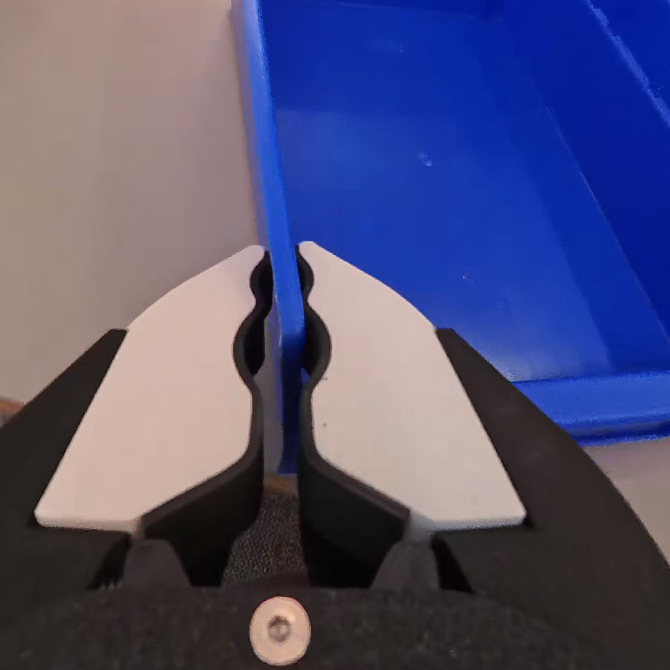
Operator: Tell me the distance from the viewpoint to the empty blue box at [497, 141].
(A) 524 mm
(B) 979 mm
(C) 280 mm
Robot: C
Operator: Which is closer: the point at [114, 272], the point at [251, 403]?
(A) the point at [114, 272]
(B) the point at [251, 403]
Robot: B
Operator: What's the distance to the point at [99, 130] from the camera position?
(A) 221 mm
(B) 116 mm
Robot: A
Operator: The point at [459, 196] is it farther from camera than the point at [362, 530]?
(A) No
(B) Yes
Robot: B
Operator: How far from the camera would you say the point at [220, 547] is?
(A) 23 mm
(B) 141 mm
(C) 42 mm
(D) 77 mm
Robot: D
